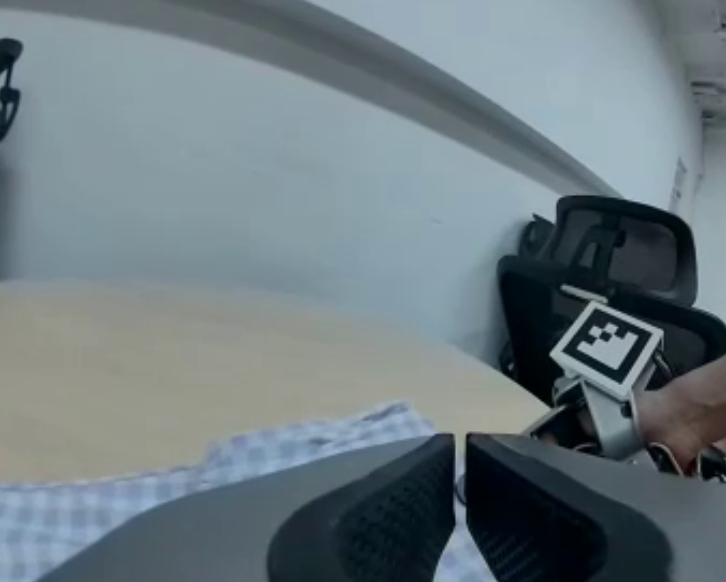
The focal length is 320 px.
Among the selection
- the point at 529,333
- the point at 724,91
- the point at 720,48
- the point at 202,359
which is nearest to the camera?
the point at 202,359

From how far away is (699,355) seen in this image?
348 millimetres

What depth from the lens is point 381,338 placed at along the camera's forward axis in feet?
1.974

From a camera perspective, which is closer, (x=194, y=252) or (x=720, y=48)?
(x=194, y=252)

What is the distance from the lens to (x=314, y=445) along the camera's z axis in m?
0.281

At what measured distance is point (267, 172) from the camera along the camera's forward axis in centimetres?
97.6

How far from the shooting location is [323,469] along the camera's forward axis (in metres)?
0.088

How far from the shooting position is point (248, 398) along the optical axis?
35.7 cm

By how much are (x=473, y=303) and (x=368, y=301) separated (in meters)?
0.558

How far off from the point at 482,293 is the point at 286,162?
104.2 cm

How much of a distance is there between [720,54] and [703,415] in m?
3.491

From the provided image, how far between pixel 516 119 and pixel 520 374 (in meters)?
1.016

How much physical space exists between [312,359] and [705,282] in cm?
392.2

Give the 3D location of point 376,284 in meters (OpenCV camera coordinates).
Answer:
(0.051, -0.024, 1.247)

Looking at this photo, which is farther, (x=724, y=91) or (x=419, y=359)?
(x=724, y=91)

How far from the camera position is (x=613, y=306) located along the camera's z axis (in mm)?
453

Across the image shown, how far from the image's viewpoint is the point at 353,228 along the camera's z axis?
114.2 centimetres

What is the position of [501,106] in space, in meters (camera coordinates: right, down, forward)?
(0.498, -0.720, 1.058)

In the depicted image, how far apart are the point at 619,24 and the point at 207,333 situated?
2438 millimetres

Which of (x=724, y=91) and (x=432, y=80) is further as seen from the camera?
(x=724, y=91)

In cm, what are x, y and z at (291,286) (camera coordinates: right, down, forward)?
(-24.0, -1.4, 111.4)

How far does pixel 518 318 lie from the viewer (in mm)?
707

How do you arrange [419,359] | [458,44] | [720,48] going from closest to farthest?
[419,359]
[458,44]
[720,48]
